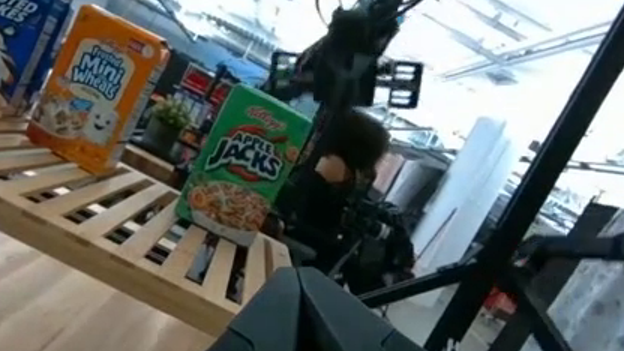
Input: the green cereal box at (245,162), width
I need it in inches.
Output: Maybe 2.9in.
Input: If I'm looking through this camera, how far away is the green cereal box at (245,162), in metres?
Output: 0.407m.
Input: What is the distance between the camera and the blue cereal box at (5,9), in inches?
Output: Its depth is about 15.9in.
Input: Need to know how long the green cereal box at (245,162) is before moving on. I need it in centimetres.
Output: Estimated 12.1cm.
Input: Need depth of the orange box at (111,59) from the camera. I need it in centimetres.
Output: Estimated at 39.7cm.
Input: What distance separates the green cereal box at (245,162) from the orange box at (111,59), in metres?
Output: That's roughly 0.138m.
